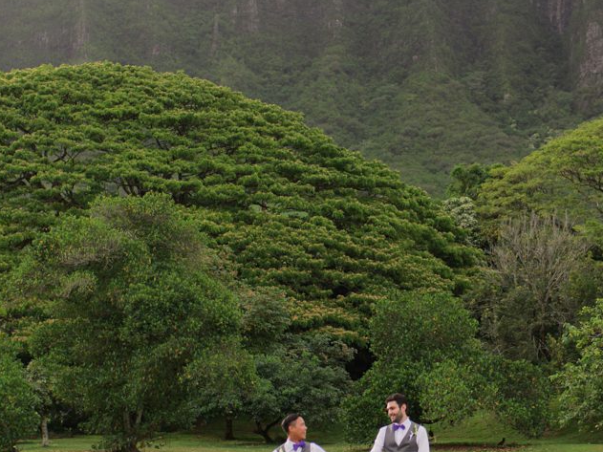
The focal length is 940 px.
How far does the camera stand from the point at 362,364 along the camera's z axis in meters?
45.9

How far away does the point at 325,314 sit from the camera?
36.3m

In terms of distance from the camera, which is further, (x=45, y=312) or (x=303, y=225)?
(x=303, y=225)

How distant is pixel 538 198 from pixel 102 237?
30.4 meters

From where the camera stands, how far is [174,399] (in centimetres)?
2755

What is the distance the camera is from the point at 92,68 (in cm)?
4797

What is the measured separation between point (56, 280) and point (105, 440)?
226 inches

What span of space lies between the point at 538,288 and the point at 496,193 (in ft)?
42.7

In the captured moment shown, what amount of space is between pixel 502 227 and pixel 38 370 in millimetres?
24778

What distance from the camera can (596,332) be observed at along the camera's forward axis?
24.9 m

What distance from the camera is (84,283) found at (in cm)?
2603

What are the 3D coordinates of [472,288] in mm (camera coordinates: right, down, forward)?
(7639, 2780, 41342)

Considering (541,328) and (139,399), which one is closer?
(139,399)

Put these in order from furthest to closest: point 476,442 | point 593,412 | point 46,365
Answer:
point 476,442 > point 46,365 > point 593,412

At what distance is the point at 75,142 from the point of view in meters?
40.6

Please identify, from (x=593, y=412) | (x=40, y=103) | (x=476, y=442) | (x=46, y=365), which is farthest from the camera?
(x=40, y=103)

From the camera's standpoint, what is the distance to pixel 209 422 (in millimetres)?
42642

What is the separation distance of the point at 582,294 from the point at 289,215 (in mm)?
13013

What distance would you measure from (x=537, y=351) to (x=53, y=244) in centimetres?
2146

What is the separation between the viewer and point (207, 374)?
84.5ft

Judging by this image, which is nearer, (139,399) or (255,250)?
(139,399)

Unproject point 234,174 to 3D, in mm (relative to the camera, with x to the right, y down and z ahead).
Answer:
(-2764, -2220, 40950)

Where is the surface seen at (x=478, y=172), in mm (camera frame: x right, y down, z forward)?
(11090, -3345, 57906)
